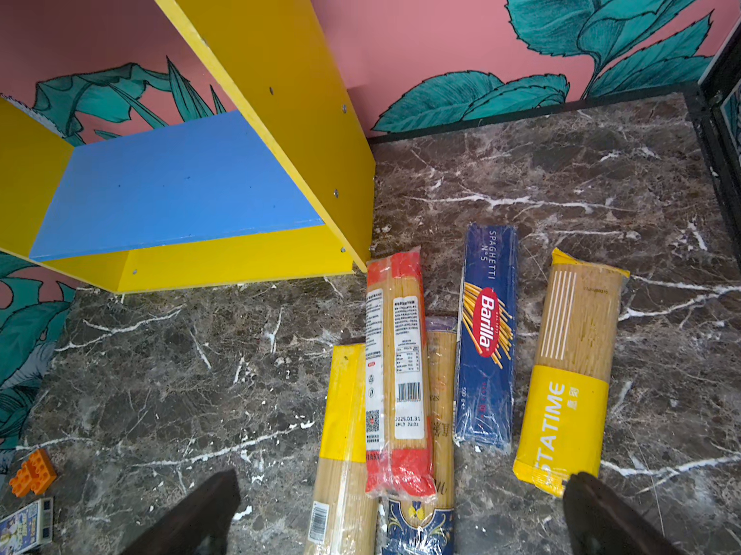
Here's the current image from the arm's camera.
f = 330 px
How far should the yellow Statime bag at (568, 374) move left/right, up/down and forward/back, in the camera's frame, to reach where the yellow-topped bag at (340, 455) is? [cm] left 26.6, down 10.1, forward 3.1
Does the red-ended bag at (396, 374) need to move down or up in the image so that it reaches the blue-ended bag at (421, 531)? down
On the image's horizontal axis, does the yellow Statime bag at (568, 374) fall left or right of the blue-ended bag at (421, 531)? right
In this wrist camera shot, should the Barilla box at (487, 334) be moved to the right or to the left to line up with the gripper? left
